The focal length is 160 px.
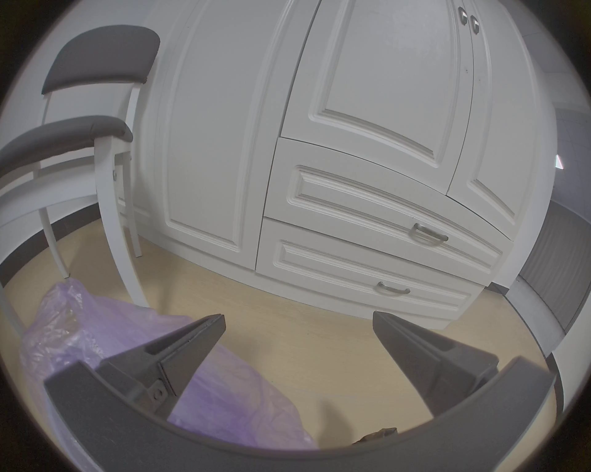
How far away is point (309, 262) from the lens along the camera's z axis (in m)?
0.415

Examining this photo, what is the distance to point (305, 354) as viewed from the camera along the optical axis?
1.146 ft

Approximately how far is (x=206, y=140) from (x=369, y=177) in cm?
38.8

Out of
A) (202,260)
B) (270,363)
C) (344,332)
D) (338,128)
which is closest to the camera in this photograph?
(338,128)

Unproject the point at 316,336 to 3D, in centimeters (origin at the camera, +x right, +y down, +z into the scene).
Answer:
(5.9, 28.3, 40.4)

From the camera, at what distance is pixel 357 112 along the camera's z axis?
0.828ft

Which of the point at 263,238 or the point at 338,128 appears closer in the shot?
the point at 338,128

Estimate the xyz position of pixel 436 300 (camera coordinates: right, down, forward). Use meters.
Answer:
(0.464, 0.214, 0.400)

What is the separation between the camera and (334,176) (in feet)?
1.020

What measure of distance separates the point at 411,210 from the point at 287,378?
47.0 cm

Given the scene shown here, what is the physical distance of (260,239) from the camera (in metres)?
0.412

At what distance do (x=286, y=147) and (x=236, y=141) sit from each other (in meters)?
0.118

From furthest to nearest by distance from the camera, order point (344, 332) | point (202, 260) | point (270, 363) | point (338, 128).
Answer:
point (202, 260), point (344, 332), point (270, 363), point (338, 128)

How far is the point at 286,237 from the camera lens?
395mm

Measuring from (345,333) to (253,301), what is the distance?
11.75 inches

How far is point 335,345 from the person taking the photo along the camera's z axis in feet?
1.266

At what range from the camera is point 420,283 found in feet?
1.259

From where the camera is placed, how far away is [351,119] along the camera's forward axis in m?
0.261

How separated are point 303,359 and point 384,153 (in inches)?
19.88

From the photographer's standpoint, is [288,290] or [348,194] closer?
[348,194]

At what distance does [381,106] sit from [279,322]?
57.7 centimetres

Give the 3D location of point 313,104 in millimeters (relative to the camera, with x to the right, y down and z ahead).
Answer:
(35, -260, 260)

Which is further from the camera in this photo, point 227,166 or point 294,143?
point 227,166
